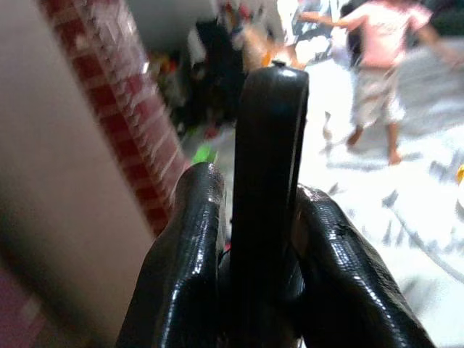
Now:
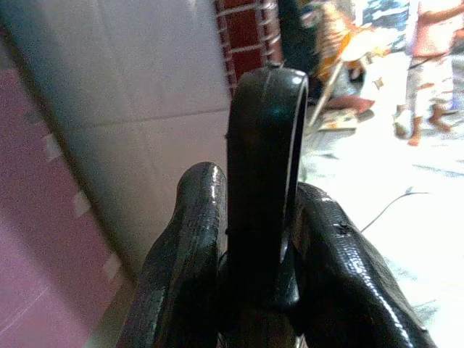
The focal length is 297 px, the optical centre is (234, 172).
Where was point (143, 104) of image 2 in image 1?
[39, 161]
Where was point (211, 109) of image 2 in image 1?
[97, 158]
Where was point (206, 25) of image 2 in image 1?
[74, 94]
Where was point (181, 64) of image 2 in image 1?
[62, 125]
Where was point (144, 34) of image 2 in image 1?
[24, 104]
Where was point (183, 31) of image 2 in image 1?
[56, 100]
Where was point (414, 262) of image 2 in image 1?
hidden
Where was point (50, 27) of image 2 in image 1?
out of view
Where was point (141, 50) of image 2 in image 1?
[25, 117]
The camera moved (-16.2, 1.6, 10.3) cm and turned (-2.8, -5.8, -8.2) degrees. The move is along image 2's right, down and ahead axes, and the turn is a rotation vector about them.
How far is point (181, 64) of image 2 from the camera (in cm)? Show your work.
Same point in image 1: (62, 125)
Lens distortion: small
Without the rotation = (62, 125) rotated by (2.8, 5.8, 8.2) degrees = (107, 92)
Shift in x = 107 - 181 = -74 px
Pixels from centre = 107 - 234 = -127 px
Depth = (focal length * move right - pixels from centre * move ahead) / shift = (297 * (-16.2) - (-127) * 10.3) / (-74) = (-4811.4 - (-1308.1)) / (-74) = -3503.3 / (-74) = 47.3 cm
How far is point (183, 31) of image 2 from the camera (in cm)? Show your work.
Same point in image 1: (56, 100)
Lens distortion: small
Without the rotation = (56, 100) rotated by (2.8, 5.8, 8.2) degrees = (105, 67)
Shift in x = 105 - 183 = -78 px
Pixels from centre = 105 - 234 = -129 px
Depth = (focal length * move right - pixels from centre * move ahead) / shift = (297 * (-16.2) - (-129) * 10.3) / (-78) = (-4811.4 - (-1328.7)) / (-78) = -3482.7 / (-78) = 44.6 cm
